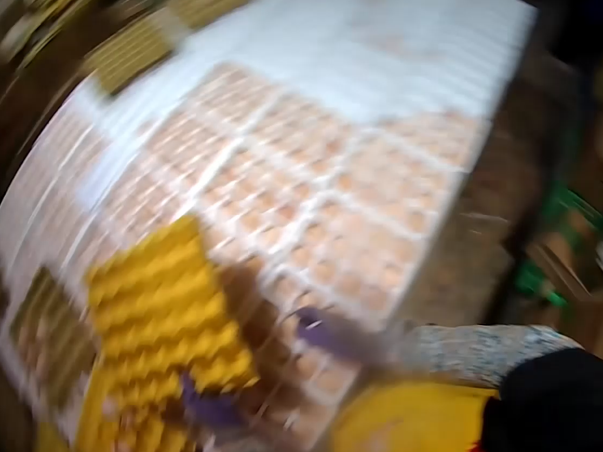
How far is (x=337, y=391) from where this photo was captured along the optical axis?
0.591 meters

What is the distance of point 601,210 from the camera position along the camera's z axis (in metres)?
1.048

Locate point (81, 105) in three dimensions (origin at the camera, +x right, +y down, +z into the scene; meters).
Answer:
(-0.782, -0.374, 0.898)

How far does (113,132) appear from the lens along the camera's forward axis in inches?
33.32

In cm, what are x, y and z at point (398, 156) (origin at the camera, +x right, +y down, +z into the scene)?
(21.4, -15.6, 71.3)

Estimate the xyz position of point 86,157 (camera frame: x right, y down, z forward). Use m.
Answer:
(-0.683, -0.189, 0.859)

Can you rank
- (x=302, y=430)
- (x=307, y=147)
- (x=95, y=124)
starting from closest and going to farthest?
1. (x=302, y=430)
2. (x=307, y=147)
3. (x=95, y=124)

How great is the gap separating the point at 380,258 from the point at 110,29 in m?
1.687

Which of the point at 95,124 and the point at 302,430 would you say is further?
the point at 95,124

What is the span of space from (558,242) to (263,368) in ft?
4.166

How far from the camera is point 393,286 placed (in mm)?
630

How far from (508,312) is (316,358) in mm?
1083

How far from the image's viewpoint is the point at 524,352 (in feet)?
0.931

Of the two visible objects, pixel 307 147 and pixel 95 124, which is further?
pixel 95 124

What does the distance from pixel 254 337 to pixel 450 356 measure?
0.395 metres

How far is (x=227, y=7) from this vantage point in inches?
37.16

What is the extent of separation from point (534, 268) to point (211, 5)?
1.644 m

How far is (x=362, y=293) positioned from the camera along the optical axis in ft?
2.084

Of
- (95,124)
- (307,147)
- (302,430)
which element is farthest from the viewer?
(95,124)

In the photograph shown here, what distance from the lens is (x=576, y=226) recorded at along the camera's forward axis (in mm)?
1075

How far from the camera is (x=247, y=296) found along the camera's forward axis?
2.177 feet

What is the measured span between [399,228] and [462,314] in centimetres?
94.7
